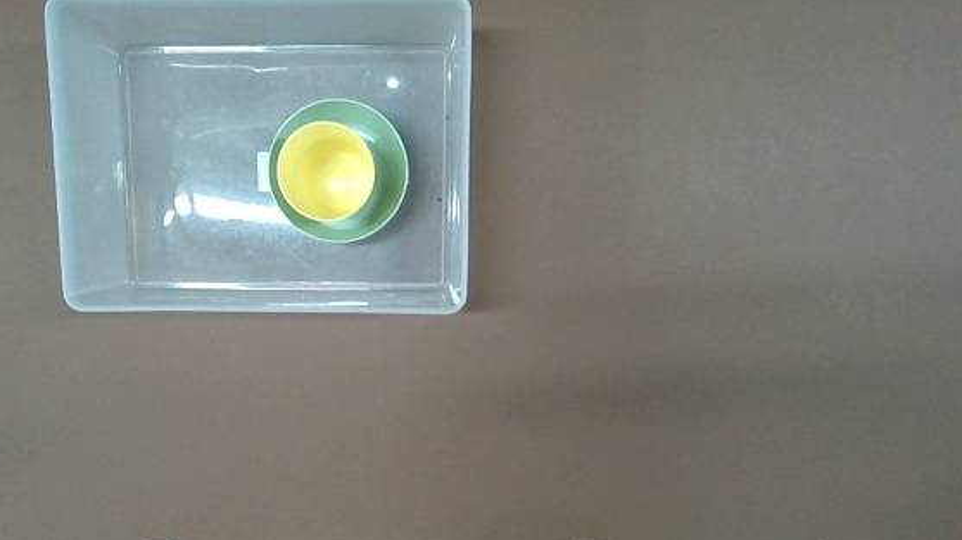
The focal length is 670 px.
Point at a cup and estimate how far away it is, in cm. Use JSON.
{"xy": [325, 171], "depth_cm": 53.4}
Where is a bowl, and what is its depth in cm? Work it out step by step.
Position in the image: (389, 202)
Edges: (287, 119), (389, 220)
Size in the image = √((389 − 287)² + (220 − 119)²) = 144 px
Physical size ≈ 12.1 cm
Depth = focal length × physical size / size in the image = 670 × 12.1 / 144 = 56.3 cm
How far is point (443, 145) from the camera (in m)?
0.603
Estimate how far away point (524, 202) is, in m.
0.607
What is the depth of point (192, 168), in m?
0.609
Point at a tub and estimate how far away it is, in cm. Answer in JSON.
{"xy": [85, 150], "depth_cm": 54.5}
